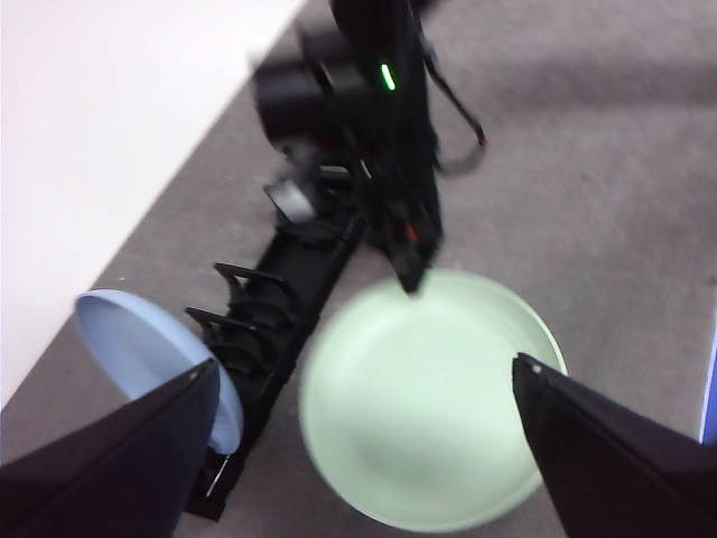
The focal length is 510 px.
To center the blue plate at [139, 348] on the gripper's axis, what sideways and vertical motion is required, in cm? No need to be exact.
Move the gripper 23 cm left and 18 cm down.
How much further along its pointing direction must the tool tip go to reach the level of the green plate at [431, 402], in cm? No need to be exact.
The green plate at [431, 402] is 22 cm ahead.
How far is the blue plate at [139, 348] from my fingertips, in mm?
441 mm, roughly.
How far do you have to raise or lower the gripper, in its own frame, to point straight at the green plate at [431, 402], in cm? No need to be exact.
It's 16 cm down.
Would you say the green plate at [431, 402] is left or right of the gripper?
The answer is right.
